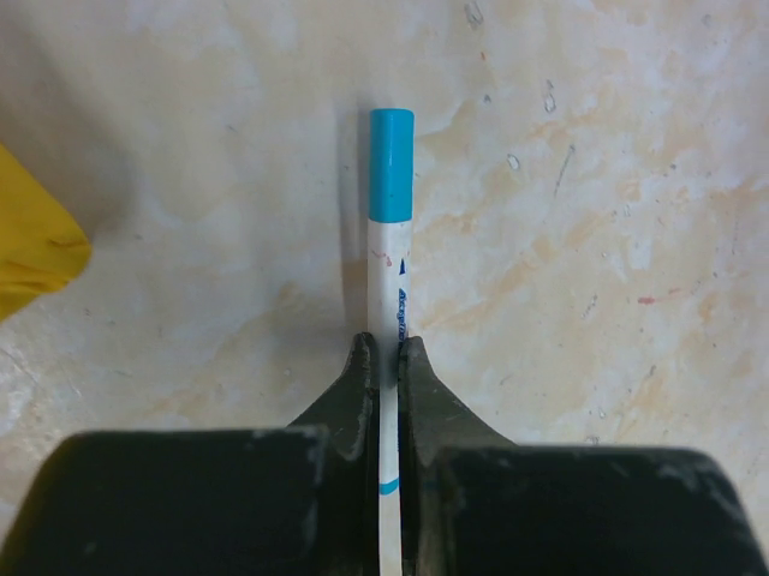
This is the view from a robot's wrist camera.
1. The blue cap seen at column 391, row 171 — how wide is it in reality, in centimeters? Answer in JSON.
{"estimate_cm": 1.1}
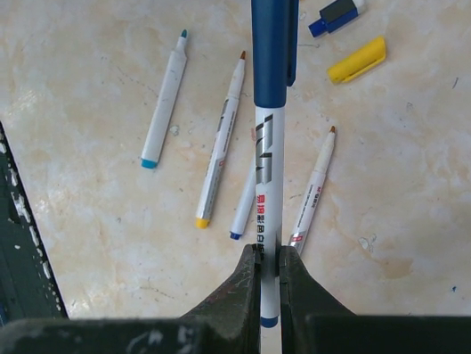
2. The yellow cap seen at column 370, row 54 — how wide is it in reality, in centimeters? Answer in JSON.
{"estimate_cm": 1.4}
